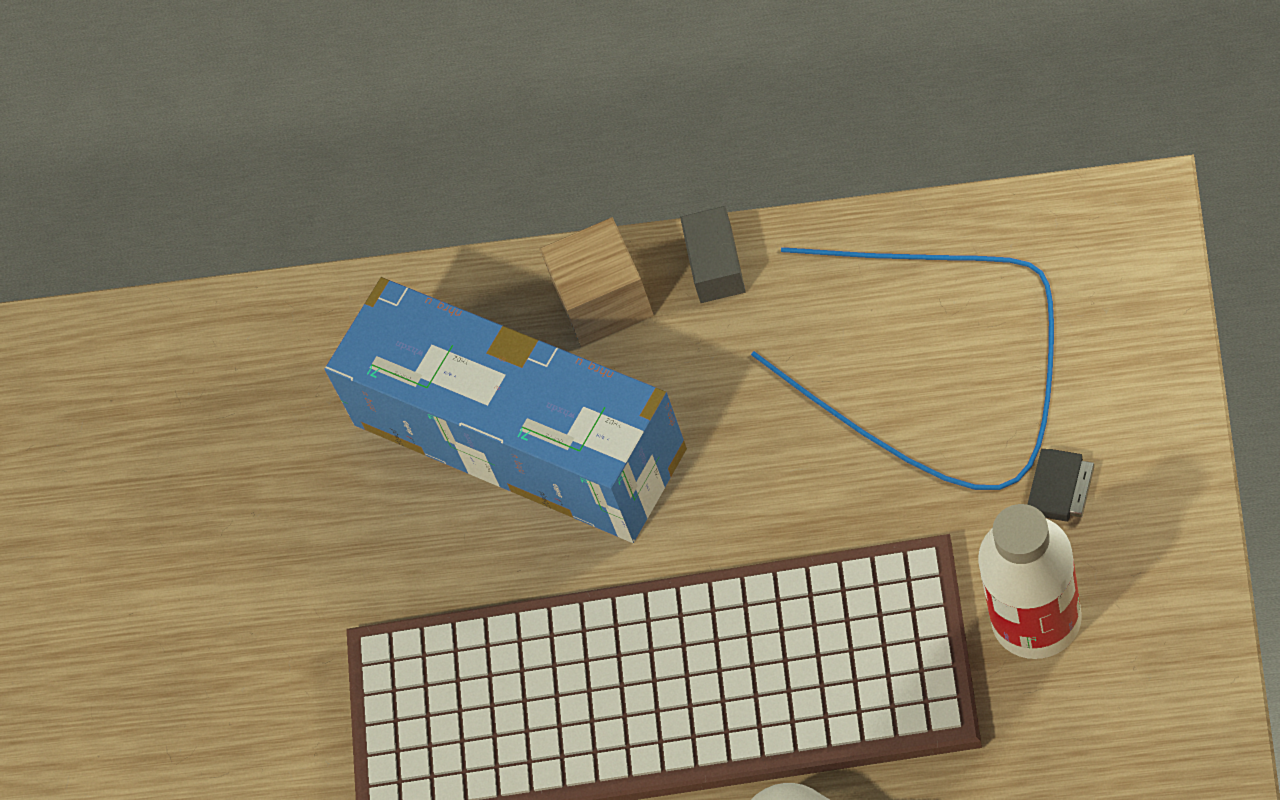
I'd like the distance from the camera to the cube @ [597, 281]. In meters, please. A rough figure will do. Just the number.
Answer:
2.1
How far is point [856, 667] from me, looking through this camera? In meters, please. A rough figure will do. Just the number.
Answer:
2.0
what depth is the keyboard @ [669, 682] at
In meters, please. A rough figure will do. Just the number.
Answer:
2.0
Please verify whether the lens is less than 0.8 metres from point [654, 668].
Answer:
No
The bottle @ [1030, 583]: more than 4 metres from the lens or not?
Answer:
No
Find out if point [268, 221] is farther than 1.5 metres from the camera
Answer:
Yes
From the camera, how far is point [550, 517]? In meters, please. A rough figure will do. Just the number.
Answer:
2.1
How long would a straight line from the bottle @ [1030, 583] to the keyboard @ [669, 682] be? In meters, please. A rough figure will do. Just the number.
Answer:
0.2
